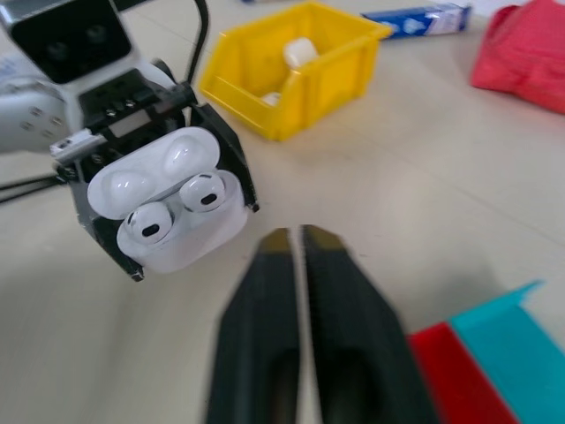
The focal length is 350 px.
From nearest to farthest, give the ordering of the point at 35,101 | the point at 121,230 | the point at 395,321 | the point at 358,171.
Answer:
the point at 395,321 < the point at 121,230 < the point at 35,101 < the point at 358,171

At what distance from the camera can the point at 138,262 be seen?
156mm

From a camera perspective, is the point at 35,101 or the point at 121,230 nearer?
the point at 121,230

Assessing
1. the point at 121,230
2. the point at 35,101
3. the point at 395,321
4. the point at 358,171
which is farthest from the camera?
the point at 358,171

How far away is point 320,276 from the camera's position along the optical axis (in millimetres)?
71

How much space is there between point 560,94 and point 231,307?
0.473 meters

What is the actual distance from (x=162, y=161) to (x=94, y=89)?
0.082 meters

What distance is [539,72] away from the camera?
0.398m

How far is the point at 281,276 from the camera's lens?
69 mm

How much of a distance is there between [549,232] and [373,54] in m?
0.250

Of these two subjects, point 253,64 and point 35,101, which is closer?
point 35,101

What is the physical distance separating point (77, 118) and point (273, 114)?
0.193m

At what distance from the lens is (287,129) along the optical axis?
1.202 ft

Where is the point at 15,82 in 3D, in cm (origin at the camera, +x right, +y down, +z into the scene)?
(-17.3, -8.6, 23.2)

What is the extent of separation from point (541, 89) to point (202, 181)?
16.92 inches

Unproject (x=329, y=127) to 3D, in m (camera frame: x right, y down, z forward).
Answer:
(0.060, -0.093, 0.388)

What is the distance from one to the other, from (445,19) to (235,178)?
534 millimetres

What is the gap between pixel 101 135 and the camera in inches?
7.20

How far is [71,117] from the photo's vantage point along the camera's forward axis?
0.671ft

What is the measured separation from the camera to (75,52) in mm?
169

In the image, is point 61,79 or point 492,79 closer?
point 61,79

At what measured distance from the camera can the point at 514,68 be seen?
1.345 feet

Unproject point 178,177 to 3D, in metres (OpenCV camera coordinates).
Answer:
(-0.040, -0.014, 0.144)
